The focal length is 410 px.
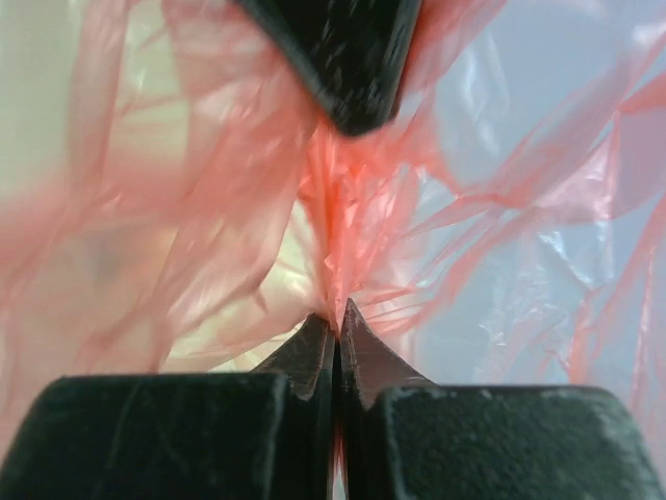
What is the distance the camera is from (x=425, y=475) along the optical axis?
0.095 ft

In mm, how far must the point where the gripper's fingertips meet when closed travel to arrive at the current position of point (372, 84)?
81

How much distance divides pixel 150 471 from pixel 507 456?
26 mm

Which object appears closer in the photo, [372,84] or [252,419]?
[252,419]

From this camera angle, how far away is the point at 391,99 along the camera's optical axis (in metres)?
0.096

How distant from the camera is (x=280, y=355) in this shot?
0.091 m

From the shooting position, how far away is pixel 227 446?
0.099 feet

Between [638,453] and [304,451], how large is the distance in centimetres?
3.6

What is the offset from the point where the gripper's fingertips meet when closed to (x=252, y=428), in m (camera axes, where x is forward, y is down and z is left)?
(-0.118, -0.005, 0.005)

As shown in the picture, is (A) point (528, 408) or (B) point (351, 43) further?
(B) point (351, 43)

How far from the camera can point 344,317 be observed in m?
0.119

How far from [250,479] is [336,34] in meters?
0.085

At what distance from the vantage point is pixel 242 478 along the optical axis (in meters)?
0.029

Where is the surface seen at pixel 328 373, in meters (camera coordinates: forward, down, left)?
(0.081, 0.023, 0.003)

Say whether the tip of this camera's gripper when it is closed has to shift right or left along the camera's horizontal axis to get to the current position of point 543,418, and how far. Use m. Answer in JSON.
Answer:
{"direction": "right", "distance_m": 0.017}

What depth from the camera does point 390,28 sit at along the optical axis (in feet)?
0.273

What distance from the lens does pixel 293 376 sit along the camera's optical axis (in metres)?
0.079

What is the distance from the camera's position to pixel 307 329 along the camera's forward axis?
0.108 m

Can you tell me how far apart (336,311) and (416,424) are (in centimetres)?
9.5

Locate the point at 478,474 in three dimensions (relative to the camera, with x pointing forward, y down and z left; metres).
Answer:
(0.029, 0.016, -0.010)

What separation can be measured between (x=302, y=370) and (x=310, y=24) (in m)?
0.071

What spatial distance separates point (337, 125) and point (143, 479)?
0.087 m

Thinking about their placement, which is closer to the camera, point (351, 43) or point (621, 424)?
point (621, 424)

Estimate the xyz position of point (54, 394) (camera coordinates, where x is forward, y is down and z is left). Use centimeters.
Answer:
(3.3, 1.1, 2.3)
